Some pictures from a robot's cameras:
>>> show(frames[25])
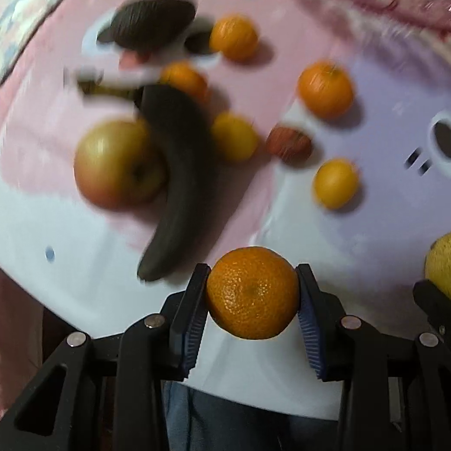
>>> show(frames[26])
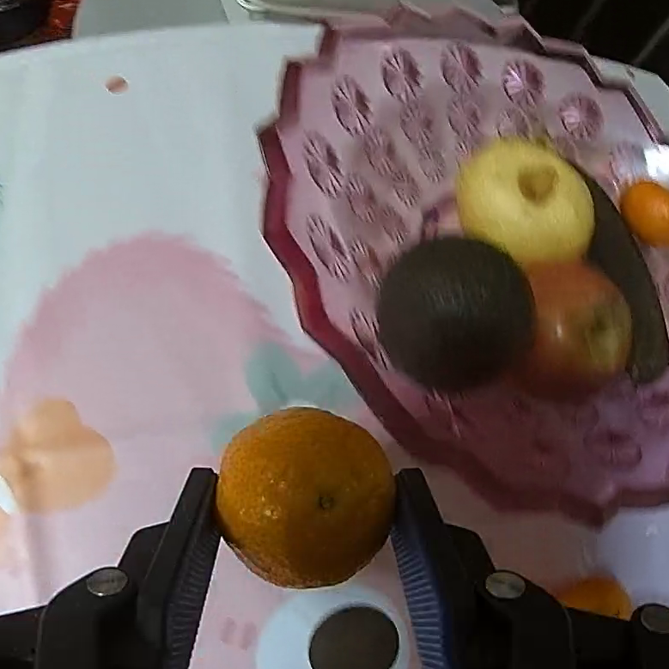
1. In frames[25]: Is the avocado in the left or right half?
left
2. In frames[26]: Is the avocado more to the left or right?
right
